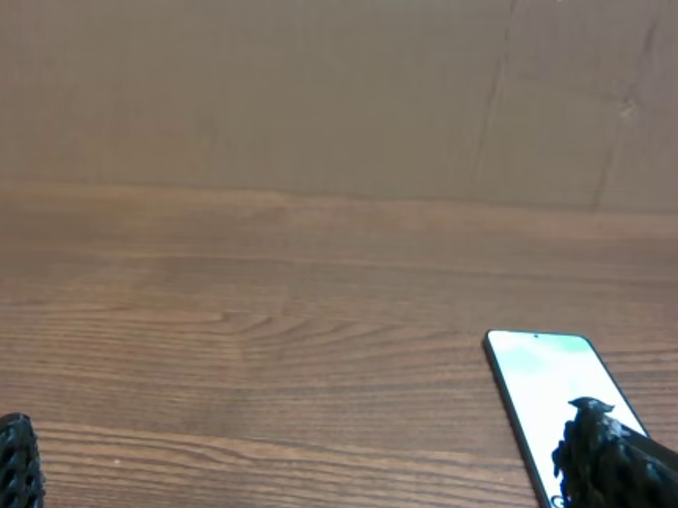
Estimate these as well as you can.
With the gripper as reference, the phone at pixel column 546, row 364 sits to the right.
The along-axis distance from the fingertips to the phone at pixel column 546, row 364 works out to 21.3 centimetres.
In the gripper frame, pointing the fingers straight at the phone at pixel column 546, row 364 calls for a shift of 18.1 centimetres to the right and 14.7 centimetres down.
